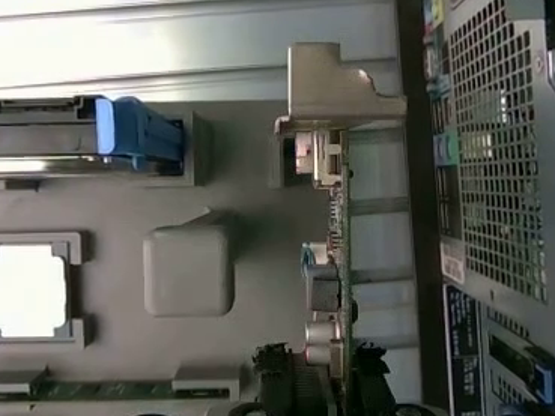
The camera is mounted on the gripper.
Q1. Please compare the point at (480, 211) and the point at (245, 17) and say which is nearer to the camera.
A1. the point at (480, 211)

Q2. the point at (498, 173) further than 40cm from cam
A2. no

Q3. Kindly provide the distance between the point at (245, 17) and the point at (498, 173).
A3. approximately 17.5cm

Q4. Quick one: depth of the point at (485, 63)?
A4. approximately 24.1cm

